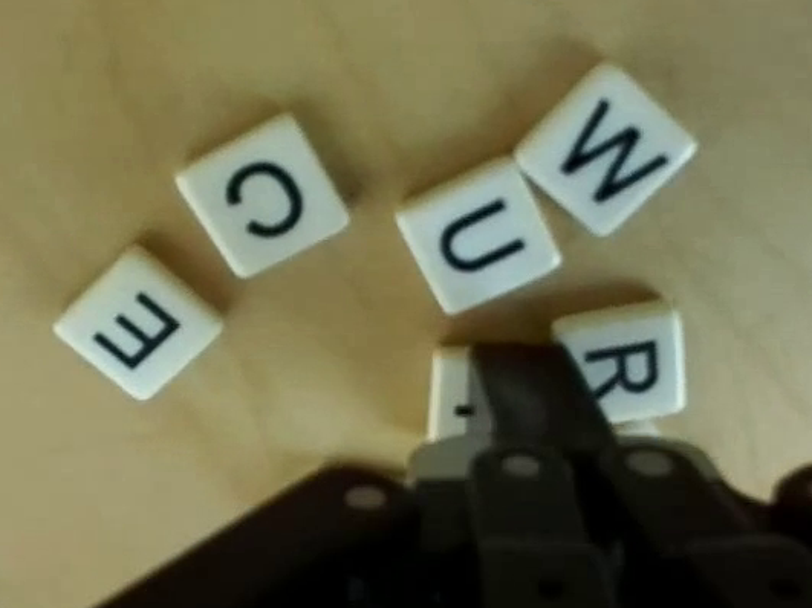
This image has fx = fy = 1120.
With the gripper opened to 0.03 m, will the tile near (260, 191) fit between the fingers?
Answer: Yes.
